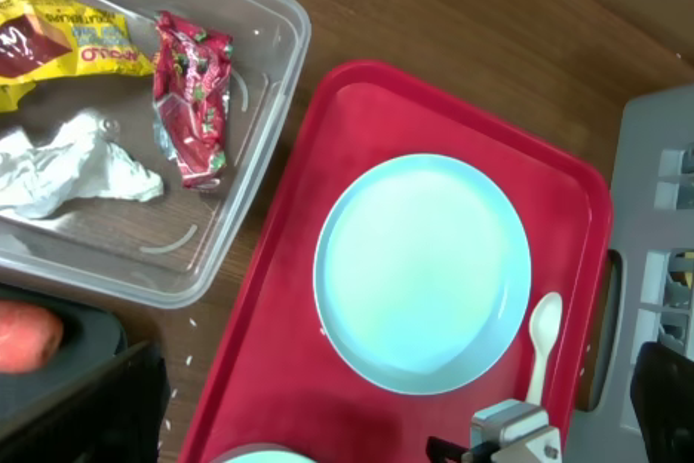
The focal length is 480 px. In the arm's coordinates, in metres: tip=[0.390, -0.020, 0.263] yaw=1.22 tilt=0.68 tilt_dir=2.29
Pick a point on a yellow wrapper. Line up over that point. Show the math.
Yellow wrapper: pixel (33, 48)
Going straight down, the gripper lands at: (264, 289)
Offset right in the image ≈ -0.138 m
Offset up in the image ≈ 0.138 m
Image right, in the arm's axes = (cos(yaw), sin(yaw)) = (cos(1.22), sin(1.22)) = (0.344, 0.939)
Image up, in the arm's axes = (-sin(yaw), cos(yaw)) = (-0.939, 0.344)
Move = offset right × image right + offset up × image up = -0.138 × (0.344, 0.939) + 0.138 × (-0.939, 0.344) = (-0.177, -0.082) m
Target = tip + move = (0.390, -0.020) + (-0.177, -0.082) = (0.213, -0.102) m
Length of the move = √((-0.177)² + (-0.082)²) = 0.195 m
Lined up to begin with (within 0.02 m)? 0.195 ≥ 0.02, so no
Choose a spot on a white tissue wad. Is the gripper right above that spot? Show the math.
White tissue wad: pixel (55, 174)
Going straight down, the gripper lands at: (264, 289)
Offset right in the image ≈ -0.130 m
Offset up in the image ≈ 0.073 m
Image right, in the arm's axes = (cos(yaw), sin(yaw)) = (cos(1.22), sin(1.22)) = (0.344, 0.939)
Image up, in the arm's axes = (-sin(yaw), cos(yaw)) = (-0.939, 0.344)
Move = offset right × image right + offset up × image up = -0.130 × (0.344, 0.939) + 0.073 × (-0.939, 0.344) = (-0.113, -0.097) m
Target = tip + move = (0.390, -0.020) + (-0.113, -0.097) = (0.277, -0.117) m
Length of the move = √((-0.113)² + (-0.097)²) = 0.149 m
Lined up (within 0.02 m)? 0.149 ≥ 0.02, so no
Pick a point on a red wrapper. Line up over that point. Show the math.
Red wrapper: pixel (193, 94)
Going straight down, the gripper lands at: (264, 289)
Offset right in the image ≈ -0.054 m
Offset up in the image ≈ 0.134 m
Image right, in the arm's axes = (cos(yaw), sin(yaw)) = (cos(1.22), sin(1.22)) = (0.344, 0.939)
Image up, in the arm's axes = (-sin(yaw), cos(yaw)) = (-0.939, 0.344)
Move = offset right × image right + offset up × image up = -0.054 × (0.344, 0.939) + 0.134 × (-0.939, 0.344) = (-0.144, -0.005) m
Target = tip + move = (0.390, -0.020) + (-0.144, -0.005) = (0.246, -0.025) m
Length of the move = √((-0.144)² + (-0.005)²) = 0.144 m
Lined up to begin with (within 0.02 m)? 0.144 ≥ 0.02, so no
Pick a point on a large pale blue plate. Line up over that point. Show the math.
Large pale blue plate: pixel (421, 273)
Going straight down, the gripper lands at: (264, 289)
Offset right in the image ≈ 0.124 m
Offset up in the image ≈ 0.011 m
Image right, in the arm's axes = (cos(yaw), sin(yaw)) = (cos(1.22), sin(1.22)) = (0.344, 0.939)
Image up, in the arm's axes = (-sin(yaw), cos(yaw)) = (-0.939, 0.344)
Move = offset right × image right + offset up × image up = 0.124 × (0.344, 0.939) + 0.011 × (-0.939, 0.344) = (0.032, 0.120) m
Target = tip + move = (0.390, -0.020) + (0.032, 0.120) = (0.422, 0.100) m
Length of the move = √(0.032² + 0.120²) = 0.124 m
Lined up to begin with (within 0.02 m)? 0.124 ≥ 0.02, so no
